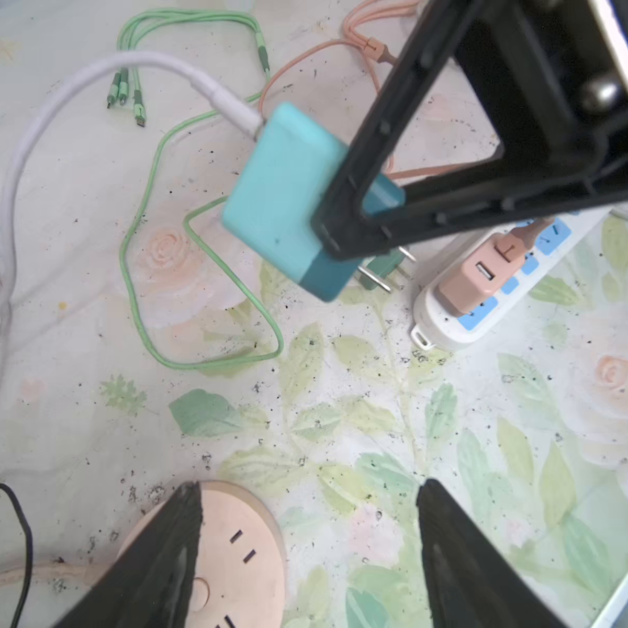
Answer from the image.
**Question:** Someone behind the camera has a finger on the power strip at (434, 321). Should I tell them to slide it right or left to reach the teal charger at (284, 195)?
**Answer:** left

**Question:** Looking through the back of a transparency of this image, is the power strip at (434, 321) on the left or right of the teal charger at (284, 195)?
**Answer:** left

**Question:** Suppose a depth-based mist overlay is applied to the picture. Which of the power strip at (434, 321) or the teal charger at (284, 195) would be hidden more by the mist?
**Answer:** the power strip

